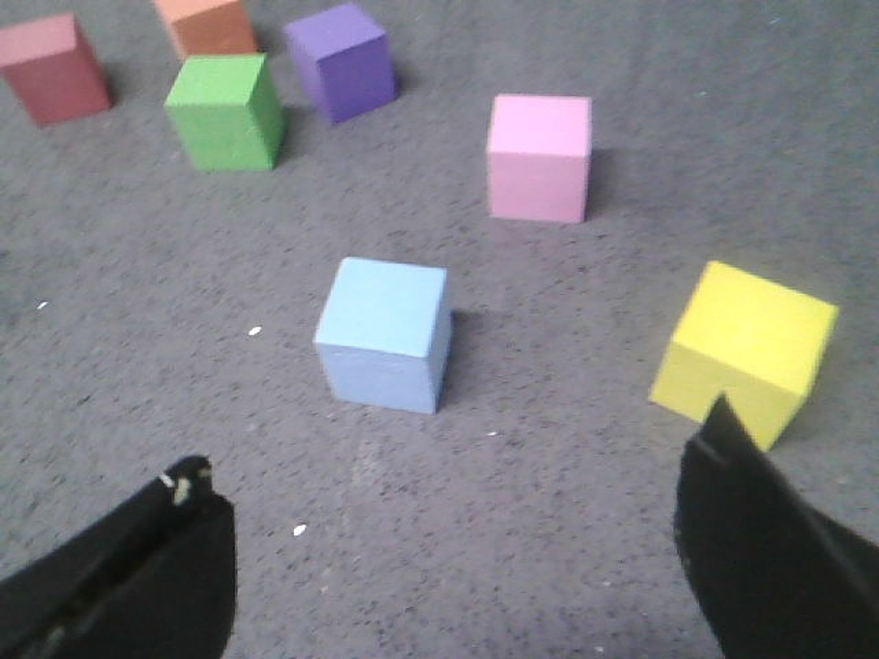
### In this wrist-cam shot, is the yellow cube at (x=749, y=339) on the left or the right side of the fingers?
right

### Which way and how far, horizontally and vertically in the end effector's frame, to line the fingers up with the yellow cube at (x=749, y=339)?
right by 14.6 centimetres / down by 5.5 centimetres

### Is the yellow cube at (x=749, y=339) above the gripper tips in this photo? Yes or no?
yes

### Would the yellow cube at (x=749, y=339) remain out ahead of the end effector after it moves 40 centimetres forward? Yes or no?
no

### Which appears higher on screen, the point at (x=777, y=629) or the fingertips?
the fingertips

